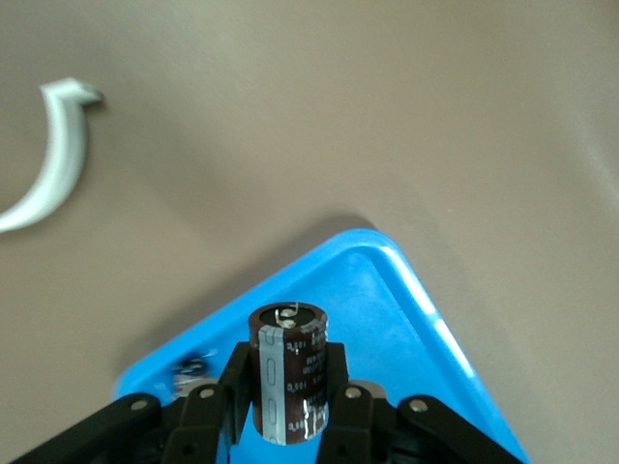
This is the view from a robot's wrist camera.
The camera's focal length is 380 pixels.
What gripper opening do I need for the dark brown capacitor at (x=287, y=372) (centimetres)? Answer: Probably around 2.7 centimetres.
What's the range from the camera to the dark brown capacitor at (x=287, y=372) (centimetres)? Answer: 12.8 centimetres, roughly.
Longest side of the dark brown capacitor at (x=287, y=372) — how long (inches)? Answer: Around 2.0 inches long.
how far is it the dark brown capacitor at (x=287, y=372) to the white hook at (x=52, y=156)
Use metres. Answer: Somewhere around 0.252 metres.
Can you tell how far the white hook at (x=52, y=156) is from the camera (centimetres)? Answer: Roughly 26.9 centimetres.
